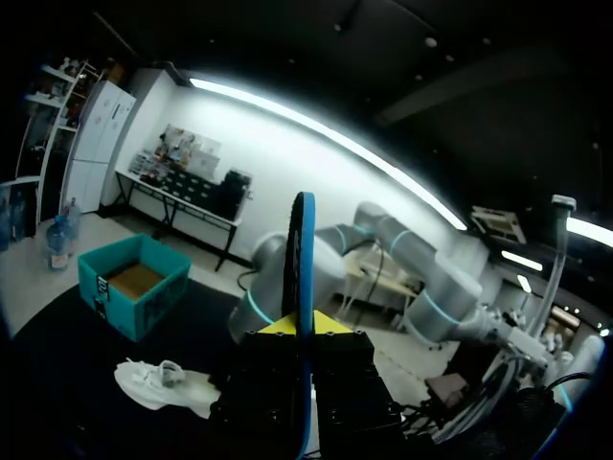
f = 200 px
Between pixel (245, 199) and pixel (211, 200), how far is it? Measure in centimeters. 52 cm
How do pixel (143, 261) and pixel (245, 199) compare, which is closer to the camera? pixel (143, 261)
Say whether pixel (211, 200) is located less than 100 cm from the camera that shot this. no
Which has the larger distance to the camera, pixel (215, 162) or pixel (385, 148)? pixel (385, 148)
